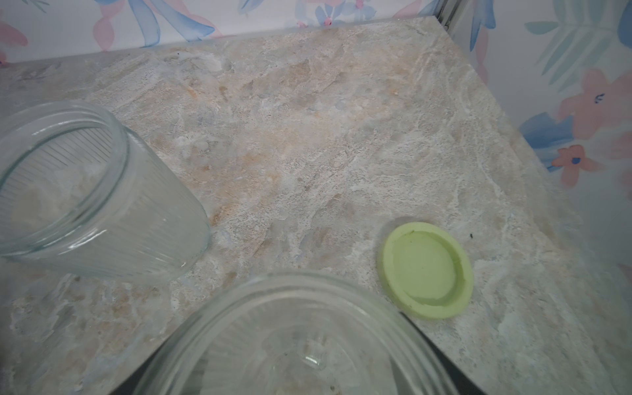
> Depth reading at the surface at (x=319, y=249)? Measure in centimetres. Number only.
22.1
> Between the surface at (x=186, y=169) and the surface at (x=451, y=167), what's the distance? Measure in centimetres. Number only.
31.2
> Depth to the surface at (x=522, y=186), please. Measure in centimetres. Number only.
24.9
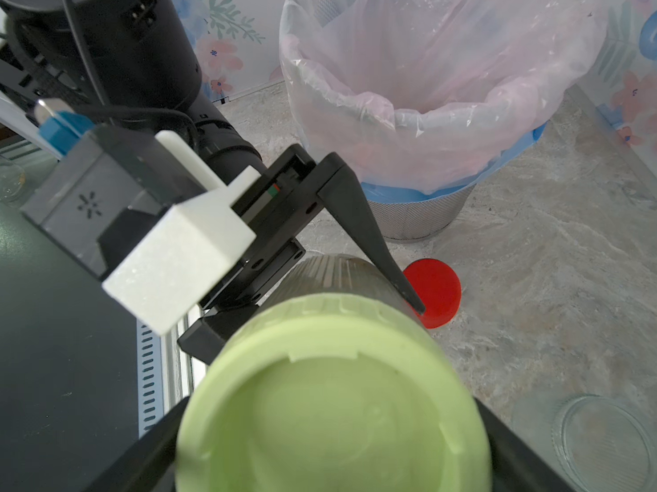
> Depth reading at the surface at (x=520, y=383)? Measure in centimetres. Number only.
39.2
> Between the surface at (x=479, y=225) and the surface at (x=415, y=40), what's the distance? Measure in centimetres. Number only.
26.9
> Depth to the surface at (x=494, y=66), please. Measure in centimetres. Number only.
32.3
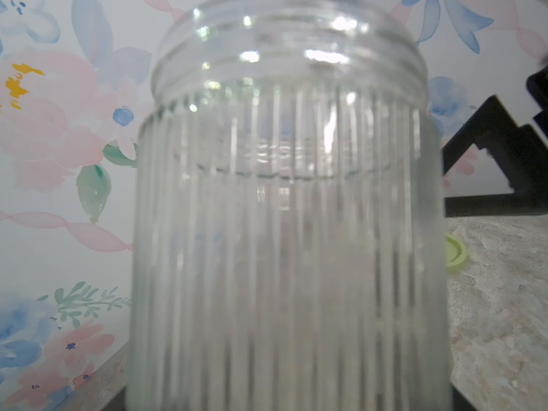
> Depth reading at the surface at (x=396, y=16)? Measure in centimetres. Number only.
49.6
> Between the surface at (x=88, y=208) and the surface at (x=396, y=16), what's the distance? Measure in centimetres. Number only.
65.8
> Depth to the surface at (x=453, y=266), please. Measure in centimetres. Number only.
39.8
